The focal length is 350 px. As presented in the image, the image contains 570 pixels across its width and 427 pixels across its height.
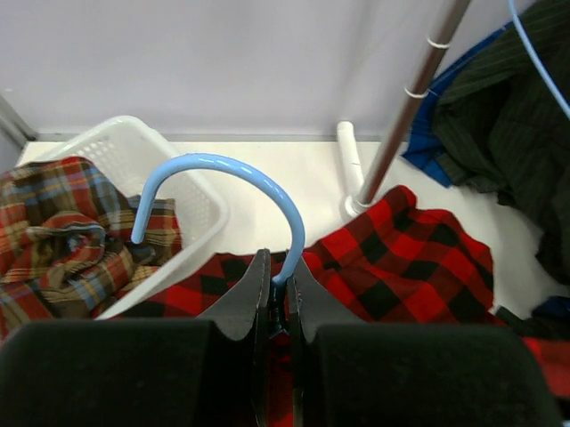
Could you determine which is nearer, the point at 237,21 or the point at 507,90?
the point at 237,21

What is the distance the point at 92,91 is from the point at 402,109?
499 millimetres

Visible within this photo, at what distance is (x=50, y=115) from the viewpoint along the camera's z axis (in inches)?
24.24

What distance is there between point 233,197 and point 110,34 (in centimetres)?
29.4

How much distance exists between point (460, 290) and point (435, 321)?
6.1 centimetres

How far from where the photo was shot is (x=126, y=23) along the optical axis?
0.47m

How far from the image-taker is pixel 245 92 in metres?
0.58

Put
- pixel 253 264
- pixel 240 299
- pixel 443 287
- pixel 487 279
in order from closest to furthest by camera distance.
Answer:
1. pixel 240 299
2. pixel 253 264
3. pixel 443 287
4. pixel 487 279

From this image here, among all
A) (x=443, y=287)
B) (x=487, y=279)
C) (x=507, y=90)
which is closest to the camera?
(x=443, y=287)

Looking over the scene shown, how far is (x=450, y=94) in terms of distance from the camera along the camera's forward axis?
0.56 meters

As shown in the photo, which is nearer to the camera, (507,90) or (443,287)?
(443,287)

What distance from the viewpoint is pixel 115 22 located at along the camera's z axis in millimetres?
471

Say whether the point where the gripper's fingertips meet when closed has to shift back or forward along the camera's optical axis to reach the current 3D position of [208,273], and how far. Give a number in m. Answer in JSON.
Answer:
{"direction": "forward", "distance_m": 0.293}

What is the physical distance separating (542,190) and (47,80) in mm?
784

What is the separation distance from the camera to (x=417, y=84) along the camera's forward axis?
1.107 feet

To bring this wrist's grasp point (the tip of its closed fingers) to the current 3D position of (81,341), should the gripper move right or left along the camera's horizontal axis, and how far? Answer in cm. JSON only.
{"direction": "left", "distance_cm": 1.8}

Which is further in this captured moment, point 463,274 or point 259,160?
point 259,160

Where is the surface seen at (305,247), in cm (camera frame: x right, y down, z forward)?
(3.0, 4.8, 53.8)

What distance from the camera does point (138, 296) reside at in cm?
38.6

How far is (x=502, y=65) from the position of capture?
50.0cm

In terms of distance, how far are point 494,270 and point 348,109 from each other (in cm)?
35.7

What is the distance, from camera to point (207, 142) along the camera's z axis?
64.5 centimetres

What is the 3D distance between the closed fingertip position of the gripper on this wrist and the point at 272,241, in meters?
0.40

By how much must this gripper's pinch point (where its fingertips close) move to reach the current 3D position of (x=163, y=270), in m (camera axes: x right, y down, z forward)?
(-0.140, 0.043, 0.252)

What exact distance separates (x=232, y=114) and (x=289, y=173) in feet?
0.48

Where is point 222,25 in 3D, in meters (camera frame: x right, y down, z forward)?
(-0.089, -0.266, 0.478)

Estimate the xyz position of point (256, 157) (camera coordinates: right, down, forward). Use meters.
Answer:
(-0.055, -0.108, 0.630)
